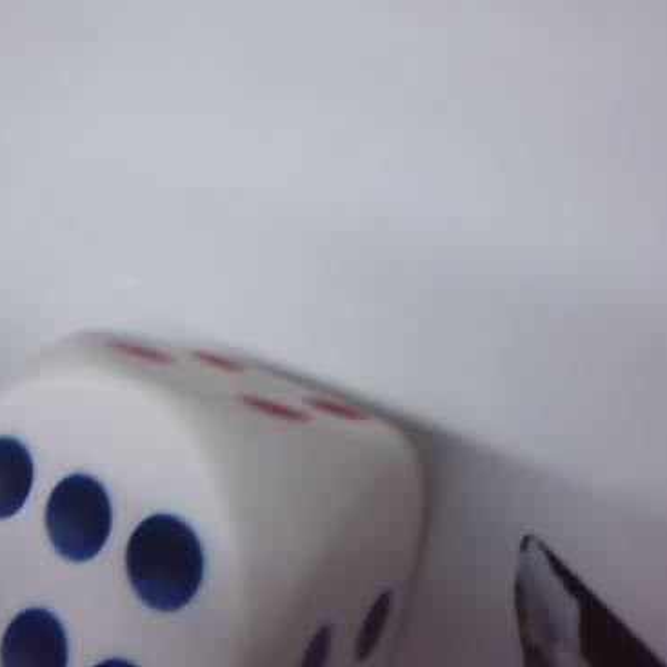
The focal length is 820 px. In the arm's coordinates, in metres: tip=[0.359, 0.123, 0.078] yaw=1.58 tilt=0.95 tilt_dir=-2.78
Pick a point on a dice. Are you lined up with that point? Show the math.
Dice: at (146, 504)
Where the gripper would land if it went straight down: (454, 528)
Error right in the image ≈ -0.035 m
Error up in the image ≈ 0.003 m
Image right, in the arm's axes = (cos(yaw), sin(yaw)) = (cos(1.58), sin(1.58)) = (-0.009, 1.000)
Image up, in the arm's axes = (-sin(yaw), cos(yaw)) = (-1.000, -0.009)
Move = error right · image right + error up · image up = -0.035 · (-0.009, 1.000) + 0.003 · (-1.000, -0.009) = (-0.003, -0.035) m
Target = tip + move = (0.359, 0.123) + (-0.003, -0.035) = (0.356, 0.088) m
Distance to move = √((-0.003)² + (-0.035)²) = 0.035 m
Lined up (within 0.02 m)? 0.035 ≥ 0.02, so no
